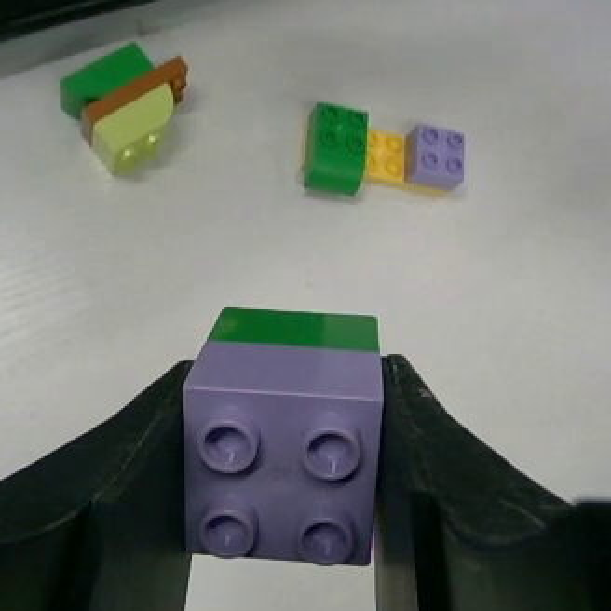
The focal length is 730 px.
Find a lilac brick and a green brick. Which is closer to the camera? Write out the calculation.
Lilac brick: pixel (282, 418), depth ~ 11.3 cm
Green brick: pixel (241, 325), depth ~ 13.9 cm
Depths: 11.3 < 13.9
Answer: lilac brick
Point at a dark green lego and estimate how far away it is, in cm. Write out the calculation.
Pixel: (336, 144)
Endpoints: (331, 191), (340, 107)
Span in the image = sqrt((340 - 331)**2 + (191 - 107)**2) = 84 px
True span ~ 4.8 cm
Depth = focal length * true span / span in the image = 730 * 4.8 / 84 = 41.7 cm
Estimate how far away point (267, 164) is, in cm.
43.3
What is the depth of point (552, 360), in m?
0.458
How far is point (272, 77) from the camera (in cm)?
44.8
